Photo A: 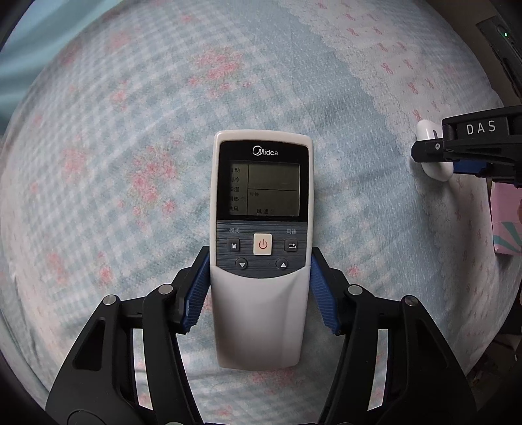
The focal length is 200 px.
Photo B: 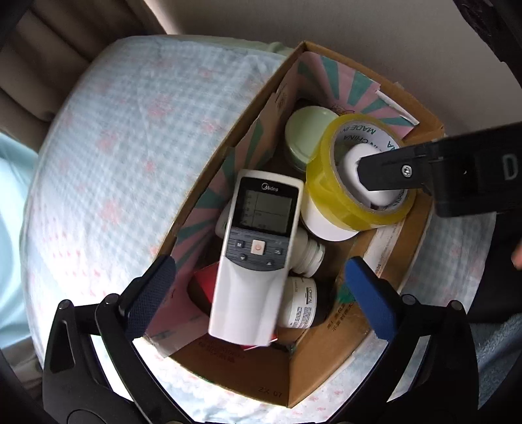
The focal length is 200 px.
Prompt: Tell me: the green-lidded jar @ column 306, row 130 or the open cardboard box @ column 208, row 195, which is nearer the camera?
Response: open cardboard box

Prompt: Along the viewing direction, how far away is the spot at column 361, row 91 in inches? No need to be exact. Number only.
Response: 7

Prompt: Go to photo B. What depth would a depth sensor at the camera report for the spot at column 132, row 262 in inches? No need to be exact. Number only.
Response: 9

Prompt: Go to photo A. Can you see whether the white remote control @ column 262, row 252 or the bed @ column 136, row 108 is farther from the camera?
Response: bed

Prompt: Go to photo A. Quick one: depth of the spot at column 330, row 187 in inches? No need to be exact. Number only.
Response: 6

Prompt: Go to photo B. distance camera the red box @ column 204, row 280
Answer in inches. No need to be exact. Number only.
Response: 7

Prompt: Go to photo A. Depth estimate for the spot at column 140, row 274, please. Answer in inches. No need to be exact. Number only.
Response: 5

